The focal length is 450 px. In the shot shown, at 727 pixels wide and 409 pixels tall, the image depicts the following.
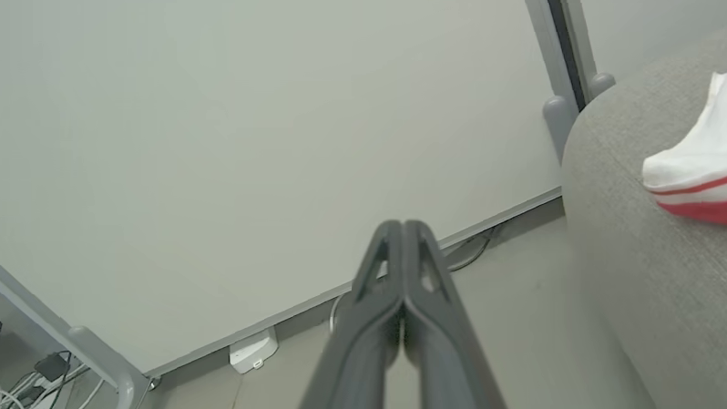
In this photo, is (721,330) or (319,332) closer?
(721,330)

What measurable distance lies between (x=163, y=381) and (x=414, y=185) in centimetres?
75.0

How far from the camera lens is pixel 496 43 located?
0.64 meters

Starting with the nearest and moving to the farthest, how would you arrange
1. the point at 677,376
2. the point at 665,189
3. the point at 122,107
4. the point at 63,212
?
the point at 665,189 < the point at 677,376 < the point at 122,107 < the point at 63,212

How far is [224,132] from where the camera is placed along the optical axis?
0.70m

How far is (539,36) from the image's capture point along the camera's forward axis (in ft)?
2.09

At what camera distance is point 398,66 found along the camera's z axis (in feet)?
2.15

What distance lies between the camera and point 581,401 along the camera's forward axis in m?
0.54

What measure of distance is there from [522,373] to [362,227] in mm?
352

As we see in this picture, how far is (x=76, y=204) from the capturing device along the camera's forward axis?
2.471 ft

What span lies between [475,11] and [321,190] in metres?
0.36

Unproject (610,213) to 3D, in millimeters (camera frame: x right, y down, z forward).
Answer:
(197, 7, 339)

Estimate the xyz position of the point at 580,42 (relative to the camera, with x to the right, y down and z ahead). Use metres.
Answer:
(0.326, -0.245, 0.643)

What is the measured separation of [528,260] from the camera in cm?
77.3

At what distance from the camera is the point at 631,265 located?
0.31m

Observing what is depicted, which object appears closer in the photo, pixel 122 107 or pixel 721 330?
pixel 721 330

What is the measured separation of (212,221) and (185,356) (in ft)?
1.11

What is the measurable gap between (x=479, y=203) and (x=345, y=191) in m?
0.23

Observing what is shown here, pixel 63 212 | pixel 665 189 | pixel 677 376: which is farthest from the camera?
pixel 63 212

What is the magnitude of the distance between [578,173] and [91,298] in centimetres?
85.0

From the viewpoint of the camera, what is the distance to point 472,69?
25.91 inches

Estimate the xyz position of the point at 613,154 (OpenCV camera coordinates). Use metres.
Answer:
(0.206, -0.042, 0.350)

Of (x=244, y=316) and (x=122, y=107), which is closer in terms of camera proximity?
(x=122, y=107)
